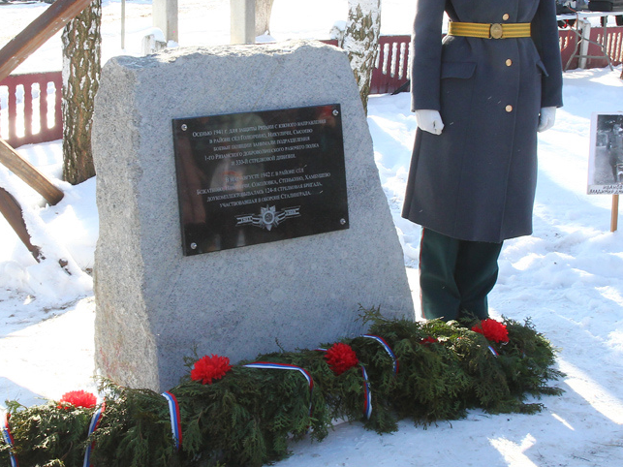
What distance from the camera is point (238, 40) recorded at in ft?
24.2

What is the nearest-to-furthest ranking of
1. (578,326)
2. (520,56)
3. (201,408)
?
(201,408), (520,56), (578,326)

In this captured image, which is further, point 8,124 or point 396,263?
point 8,124

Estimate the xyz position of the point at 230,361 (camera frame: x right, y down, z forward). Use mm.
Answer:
(-282, 439, 3119)

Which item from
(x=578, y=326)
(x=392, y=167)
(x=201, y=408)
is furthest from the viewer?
(x=392, y=167)

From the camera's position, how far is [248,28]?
7.38 metres

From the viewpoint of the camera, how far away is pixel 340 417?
3077mm

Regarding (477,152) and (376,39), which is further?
(376,39)

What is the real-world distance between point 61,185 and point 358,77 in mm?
2939

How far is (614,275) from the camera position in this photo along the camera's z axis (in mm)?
4524

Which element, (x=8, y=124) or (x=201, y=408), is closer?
(x=201, y=408)

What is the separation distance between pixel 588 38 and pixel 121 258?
9.76 metres

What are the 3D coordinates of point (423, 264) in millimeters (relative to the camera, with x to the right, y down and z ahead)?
(449, 119, 3663)

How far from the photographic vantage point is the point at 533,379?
335cm

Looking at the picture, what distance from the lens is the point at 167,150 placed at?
2.92 metres

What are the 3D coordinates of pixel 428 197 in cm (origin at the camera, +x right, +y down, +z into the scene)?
(45, -14, 349)

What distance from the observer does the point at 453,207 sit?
11.3 feet

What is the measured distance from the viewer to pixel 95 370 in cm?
347

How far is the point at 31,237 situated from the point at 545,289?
102 inches

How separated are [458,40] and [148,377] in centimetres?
166

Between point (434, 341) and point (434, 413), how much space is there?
25 cm

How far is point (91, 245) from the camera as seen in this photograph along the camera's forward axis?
4953 millimetres

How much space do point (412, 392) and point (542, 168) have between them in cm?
383
